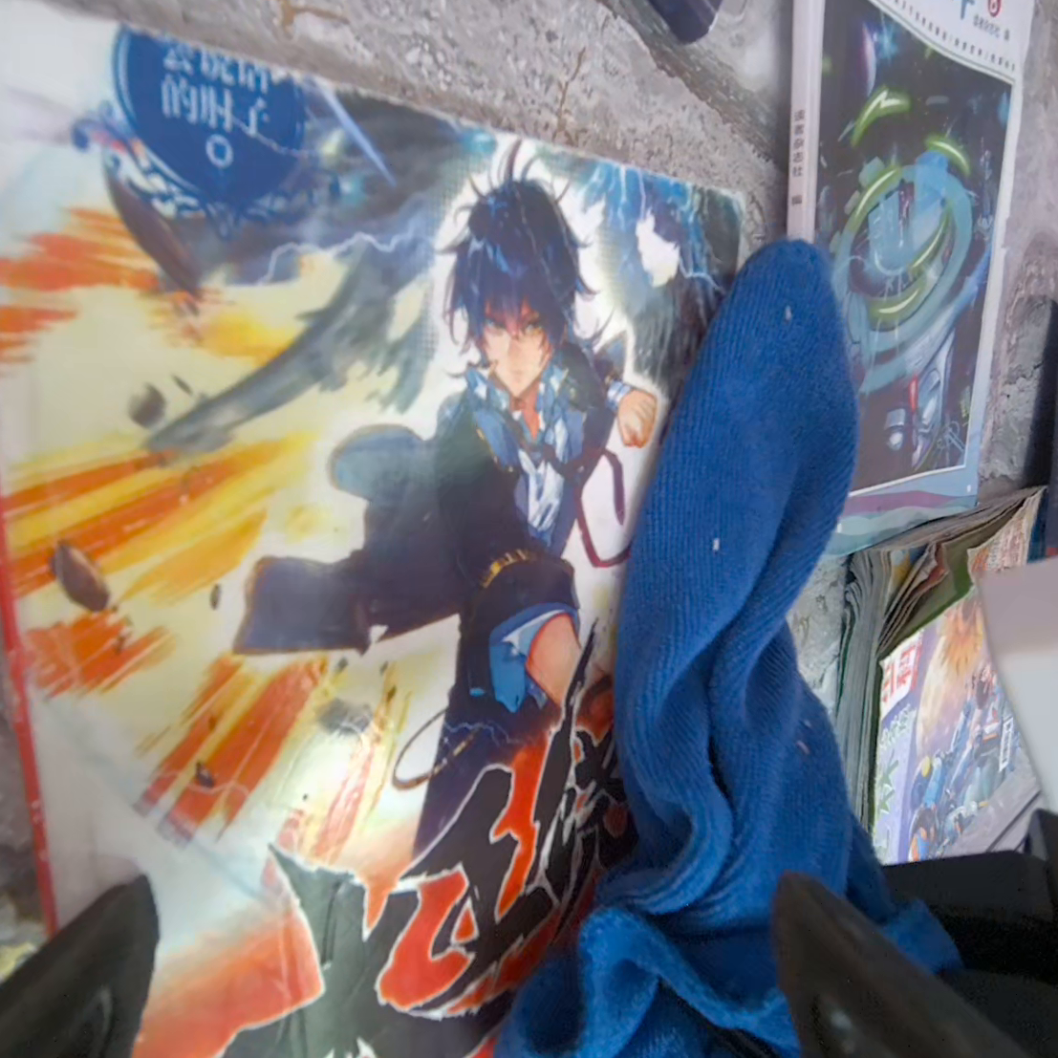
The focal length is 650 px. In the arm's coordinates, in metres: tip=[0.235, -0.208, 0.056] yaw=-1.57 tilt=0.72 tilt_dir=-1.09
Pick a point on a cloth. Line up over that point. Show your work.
Cloth: at (734, 780)
Where the gripper would land: (357, 810)
Gap right in the picture: about 0.080 m
Gap up in the picture: about -0.008 m (measured parallel to the ground, though from here the point appears above the landing spot)
Picture right, in the arm's axes = (cos(yaw), sin(yaw)) = (cos(-1.57), sin(-1.57)) = (0.001, -1.000)
Picture up, in the arm's axes = (-sin(yaw), cos(yaw)) = (1.000, 0.001)
Move = gap right * picture right + gap up * picture up = 0.080 * (0.001, -1.000) + (-0.008) * (1.000, 0.001) = (-0.008, -0.080) m
Target = tip + move = (0.235, -0.208) + (-0.008, -0.080) = (0.227, -0.288) m
Length of the move = sqrt((-0.008)^2 + (-0.080)^2) = 0.080 m
Lined up to begin with (within 0.02 m)? 0.080 >= 0.02, so no
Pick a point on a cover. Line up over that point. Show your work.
Cover: at (333, 326)
Where the gripper would land: (357, 810)
Gap right in the picture: about -0.004 m
Gap up in the picture: about 0.081 m
Picture right, in the arm's axes = (cos(yaw), sin(yaw)) = (cos(-1.57), sin(-1.57)) = (0.001, -1.000)
Picture up, in the arm's axes = (-sin(yaw), cos(yaw)) = (1.000, 0.001)
Move = gap right * picture right + gap up * picture up = -0.004 * (0.001, -1.000) + 0.081 * (1.000, 0.001) = (0.081, 0.004) m
Target = tip + move = (0.235, -0.208) + (0.081, 0.004) = (0.316, -0.204) m
Length of the move = sqrt(0.081^2 + 0.004^2) = 0.081 m
Lined up to begin with (within 0.02 m)? 0.081 >= 0.02, so no
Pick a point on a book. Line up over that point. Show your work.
Book: at (906, 55)
Where the gripper would land: (357, 810)
Gap right in the picture: about 0.233 m
Gap up in the picture: about 0.192 m
Picture right, in the arm's axes = (cos(yaw), sin(yaw)) = (cos(-1.57), sin(-1.57)) = (0.001, -1.000)
Picture up, in the arm's axes = (-sin(yaw), cos(yaw)) = (1.000, 0.001)
Move = gap right * picture right + gap up * picture up = 0.233 * (0.001, -1.000) + 0.192 * (1.000, 0.001) = (0.192, -0.233) m
Target = tip + move = (0.235, -0.208) + (0.192, -0.233) = (0.427, -0.441) m
Length of the move = sqrt(0.192^2 + (-0.233)^2) = 0.302 m
Lined up to begin with (within 0.02 m)? 0.302 >= 0.02, so no
